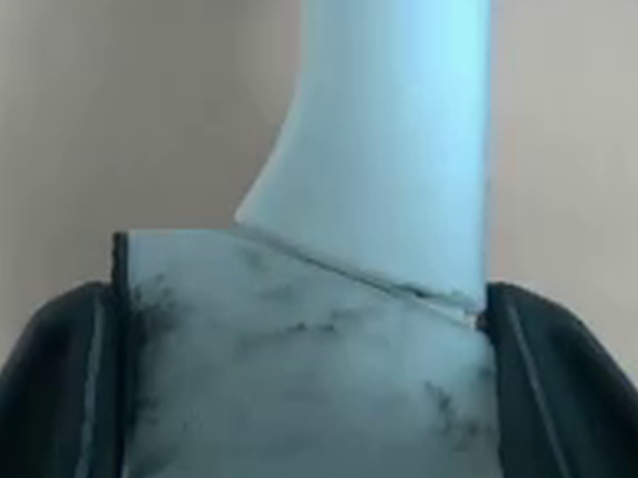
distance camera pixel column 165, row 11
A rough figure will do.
355 mm
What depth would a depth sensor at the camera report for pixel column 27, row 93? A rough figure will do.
337 mm
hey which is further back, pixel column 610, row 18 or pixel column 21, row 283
pixel column 610, row 18
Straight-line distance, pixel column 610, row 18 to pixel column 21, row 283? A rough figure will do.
201 mm
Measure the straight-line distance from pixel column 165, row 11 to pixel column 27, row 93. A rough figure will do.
53 mm
